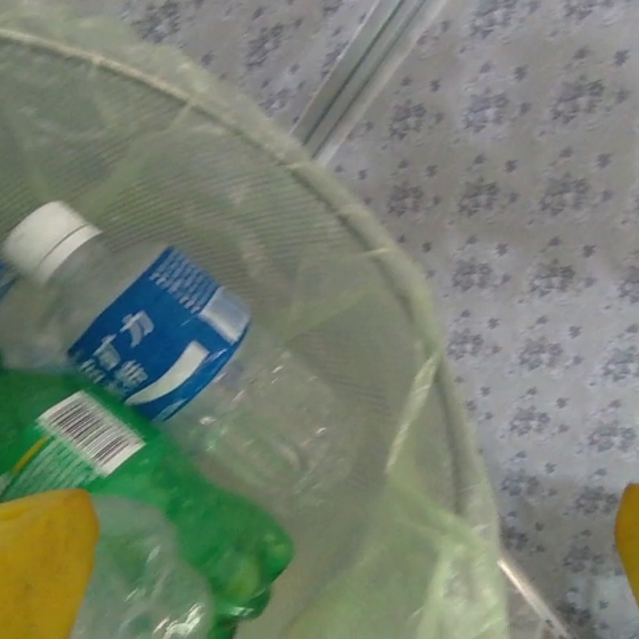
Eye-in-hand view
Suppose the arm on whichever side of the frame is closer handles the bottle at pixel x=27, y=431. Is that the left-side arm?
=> yes
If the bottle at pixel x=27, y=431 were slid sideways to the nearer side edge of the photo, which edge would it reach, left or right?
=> left
